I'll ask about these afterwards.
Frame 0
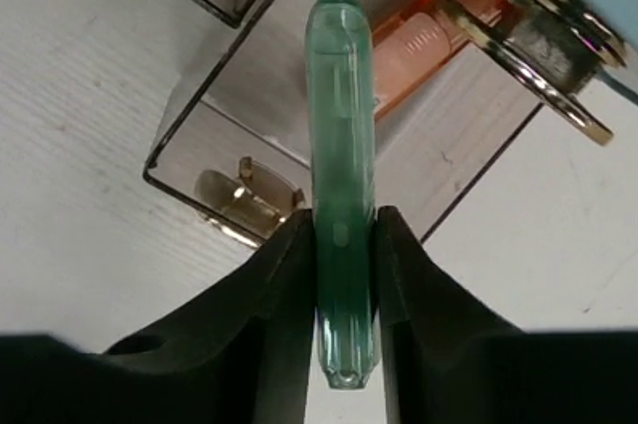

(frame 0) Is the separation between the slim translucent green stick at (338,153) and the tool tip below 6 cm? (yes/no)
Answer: Yes
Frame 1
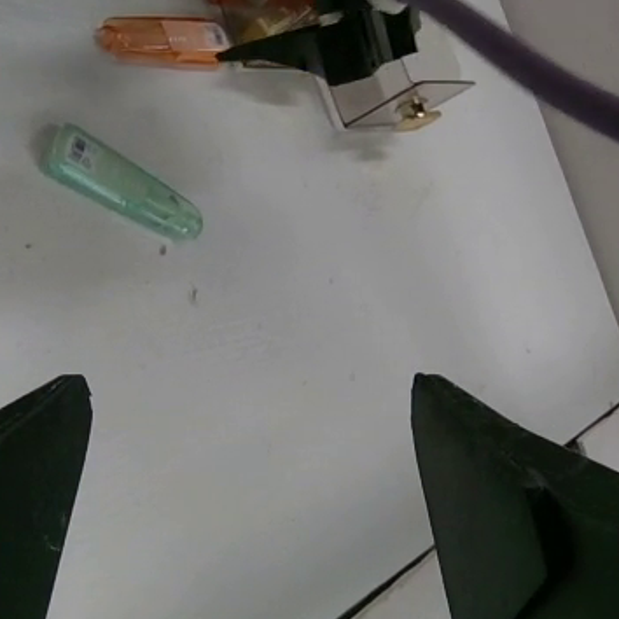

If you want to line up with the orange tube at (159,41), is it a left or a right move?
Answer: For the orange tube at (159,41), it's left.
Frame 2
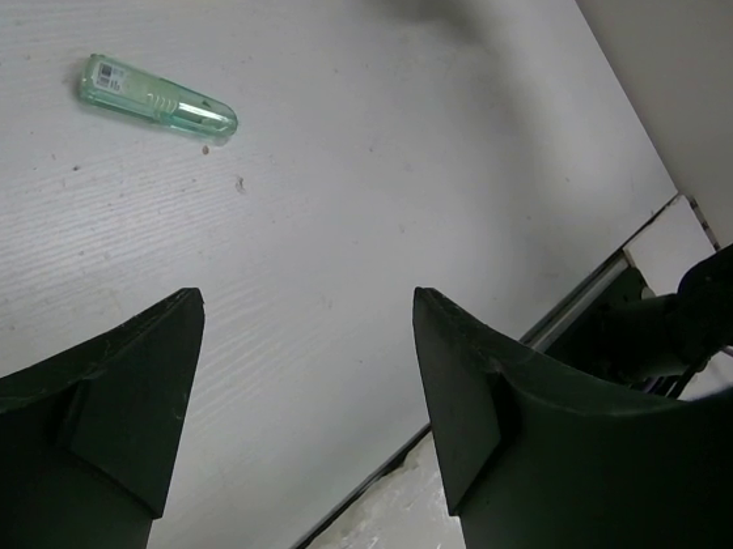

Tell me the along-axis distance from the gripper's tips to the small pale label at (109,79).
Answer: Around 14.7 cm to go.
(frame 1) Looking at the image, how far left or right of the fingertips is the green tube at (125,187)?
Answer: Looks like 6.3 cm to the left.
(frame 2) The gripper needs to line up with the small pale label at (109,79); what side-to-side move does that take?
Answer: Looks like 10.3 cm to the left.
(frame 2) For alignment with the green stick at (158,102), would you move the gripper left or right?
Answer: Should be left.
